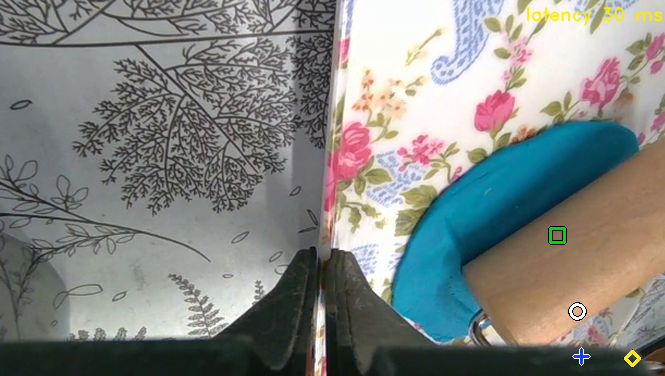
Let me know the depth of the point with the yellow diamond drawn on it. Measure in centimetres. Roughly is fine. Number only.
3
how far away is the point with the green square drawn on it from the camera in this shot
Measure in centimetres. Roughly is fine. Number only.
17
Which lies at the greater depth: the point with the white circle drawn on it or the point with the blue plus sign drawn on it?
point with the white circle drawn on it
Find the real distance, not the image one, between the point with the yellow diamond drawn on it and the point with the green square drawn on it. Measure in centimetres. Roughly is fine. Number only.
15
